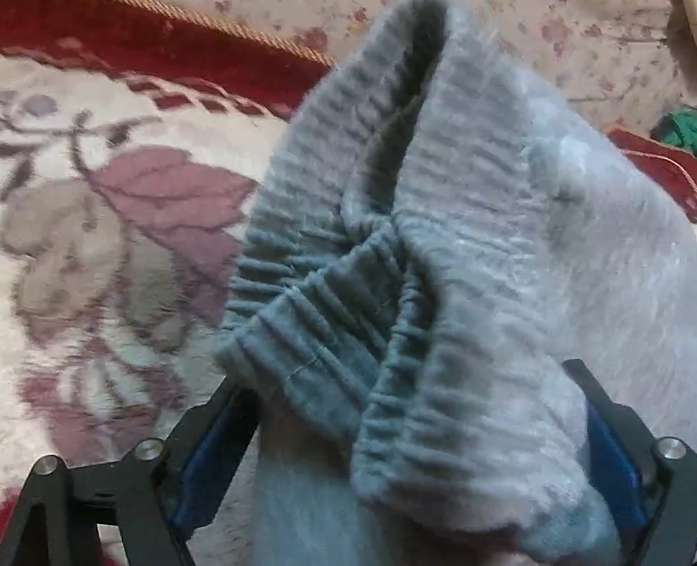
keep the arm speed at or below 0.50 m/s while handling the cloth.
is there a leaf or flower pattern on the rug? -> yes, there is
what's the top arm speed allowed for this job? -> 0.50 m/s
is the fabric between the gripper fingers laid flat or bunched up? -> it's bunched up and folded over on itself.
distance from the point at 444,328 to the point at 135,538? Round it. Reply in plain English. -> They're about 3 inches apart.
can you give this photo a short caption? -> gripper at a crumpled gray garment on a patterned rug
